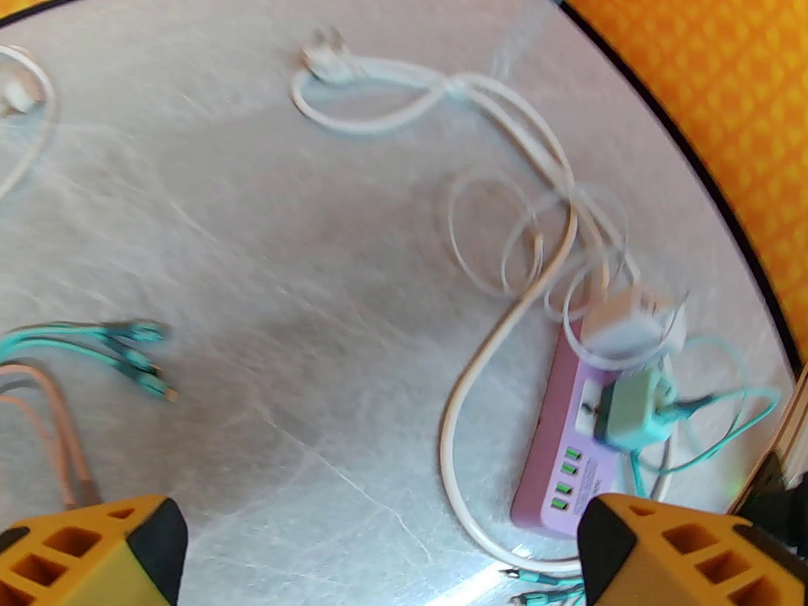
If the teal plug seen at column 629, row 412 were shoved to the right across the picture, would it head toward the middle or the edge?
The edge.
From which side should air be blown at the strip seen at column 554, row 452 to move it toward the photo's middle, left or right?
Right.
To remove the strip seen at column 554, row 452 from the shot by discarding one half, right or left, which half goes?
Right.
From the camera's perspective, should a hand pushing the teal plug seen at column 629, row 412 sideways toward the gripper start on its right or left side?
Right.
